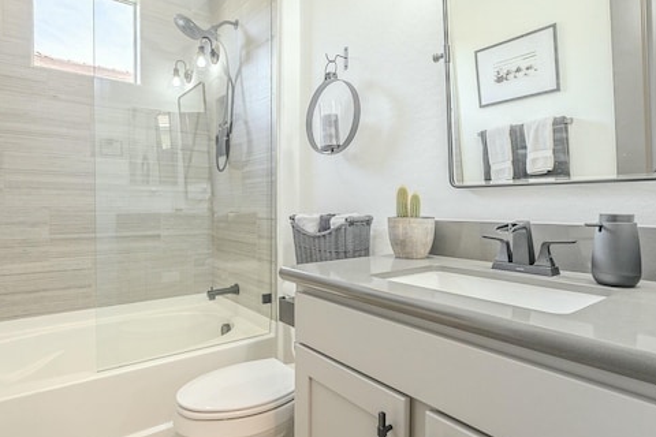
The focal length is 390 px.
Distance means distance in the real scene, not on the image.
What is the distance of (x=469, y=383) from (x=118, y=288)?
1.88m

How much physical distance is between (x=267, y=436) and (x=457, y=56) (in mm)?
1440

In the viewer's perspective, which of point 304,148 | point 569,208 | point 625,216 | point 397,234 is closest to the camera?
point 625,216

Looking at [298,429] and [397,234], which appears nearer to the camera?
[298,429]

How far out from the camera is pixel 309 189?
2055mm

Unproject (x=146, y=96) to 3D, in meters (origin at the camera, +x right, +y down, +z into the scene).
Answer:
(-1.00, -0.68, 2.11)

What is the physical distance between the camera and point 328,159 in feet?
6.24

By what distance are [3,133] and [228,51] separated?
1.31m

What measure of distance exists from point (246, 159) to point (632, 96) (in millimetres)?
1838

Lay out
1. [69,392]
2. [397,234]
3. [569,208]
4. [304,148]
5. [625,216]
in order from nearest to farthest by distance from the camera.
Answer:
[625,216]
[569,208]
[397,234]
[69,392]
[304,148]

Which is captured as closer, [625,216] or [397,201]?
[625,216]

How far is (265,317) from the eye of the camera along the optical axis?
7.26ft

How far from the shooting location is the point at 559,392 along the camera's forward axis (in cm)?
55

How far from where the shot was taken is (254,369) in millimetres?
1569

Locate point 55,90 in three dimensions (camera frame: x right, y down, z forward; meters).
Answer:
(-1.60, -0.75, 2.23)

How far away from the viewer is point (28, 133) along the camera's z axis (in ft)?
7.05

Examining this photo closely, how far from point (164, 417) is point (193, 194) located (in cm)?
116

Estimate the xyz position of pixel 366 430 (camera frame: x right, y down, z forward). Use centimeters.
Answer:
(9, 47, 88)

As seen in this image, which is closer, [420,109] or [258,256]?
[420,109]

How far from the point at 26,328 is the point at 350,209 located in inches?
74.8

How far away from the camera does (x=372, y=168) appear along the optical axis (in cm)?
165

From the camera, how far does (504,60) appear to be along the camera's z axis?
1.20m

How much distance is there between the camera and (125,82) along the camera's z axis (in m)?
2.04
